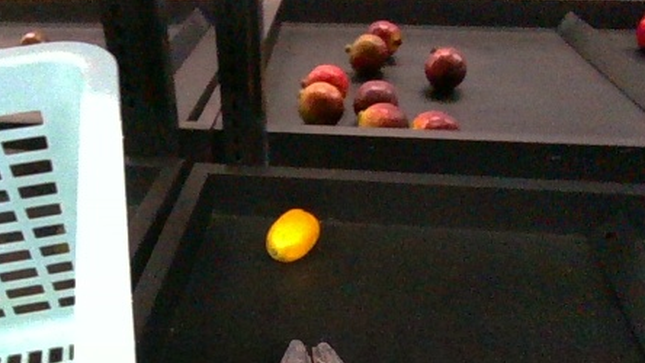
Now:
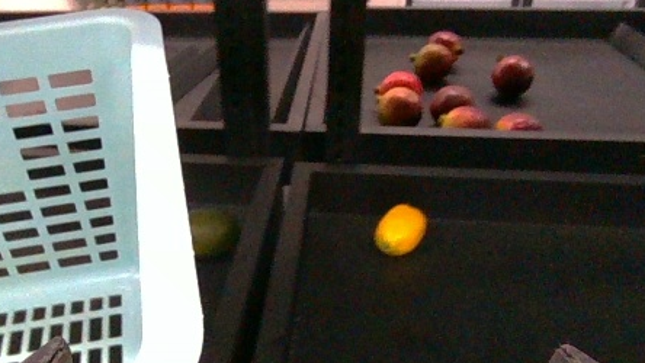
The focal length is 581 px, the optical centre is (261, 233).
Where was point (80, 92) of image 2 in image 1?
[30, 134]
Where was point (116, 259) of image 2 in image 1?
[74, 305]
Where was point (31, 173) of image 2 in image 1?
out of view
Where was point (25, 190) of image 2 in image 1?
out of view
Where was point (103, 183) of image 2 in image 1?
[60, 229]
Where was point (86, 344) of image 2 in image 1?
out of view
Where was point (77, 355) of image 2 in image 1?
out of view
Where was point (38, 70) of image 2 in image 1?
out of view
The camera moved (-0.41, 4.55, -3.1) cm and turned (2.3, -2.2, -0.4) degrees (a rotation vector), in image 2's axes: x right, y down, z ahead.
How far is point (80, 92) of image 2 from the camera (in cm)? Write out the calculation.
Same point in image 1: (30, 134)
Lens distortion: small
Without the rotation = (30, 134) rotated by (-2.3, 2.2, 0.4) degrees = (57, 158)
Shift in y = 158 - 92 = 66 px
Pixels from centre = 158 - 233 = -75 px
Depth = (focal length * move down - pixels from centre * move ahead) / shift = (581 * 4.55 - (-75) * (-3.1)) / 66 = (2643.55 - 232.5) / 66 = 2411.05 / 66 = 36.5 cm
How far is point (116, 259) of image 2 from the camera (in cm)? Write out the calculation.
Same point in image 1: (74, 305)
Lens distortion: small
Without the rotation = (74, 305) rotated by (-2.3, 2.2, 0.4) degrees = (97, 327)
Shift in y = 327 - 259 = 68 px
Pixels from centre = 327 - 233 = 94 px
Depth = (focal length * move down - pixels from centre * move ahead) / shift = (581 * 4.55 - 94 * (-3.1)) / 68 = (2643.55 - (-291.4)) / 68 = 2934.95 / 68 = 43.2 cm
